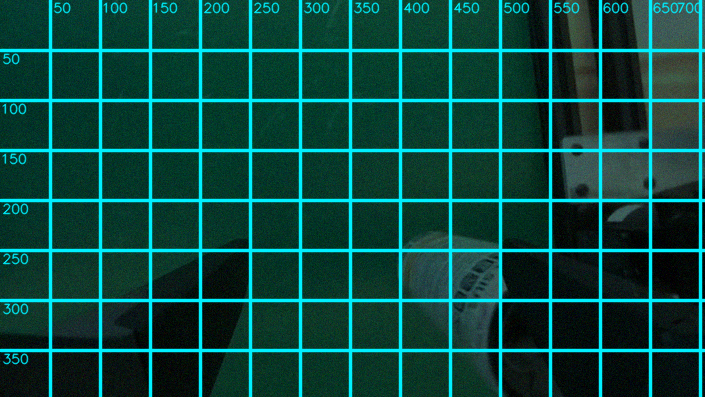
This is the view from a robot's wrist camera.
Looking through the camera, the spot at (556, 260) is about 0.086 m away.
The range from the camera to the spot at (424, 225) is 0.292 m.
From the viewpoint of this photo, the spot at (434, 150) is 0.295 m away.
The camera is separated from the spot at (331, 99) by 0.292 m.
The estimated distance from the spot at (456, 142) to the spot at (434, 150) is 0.020 m.
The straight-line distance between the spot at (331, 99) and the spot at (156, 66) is 0.141 m.
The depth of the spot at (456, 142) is 0.297 m.
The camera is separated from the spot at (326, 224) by 0.287 m.
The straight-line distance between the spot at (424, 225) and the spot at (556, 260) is 0.205 m.
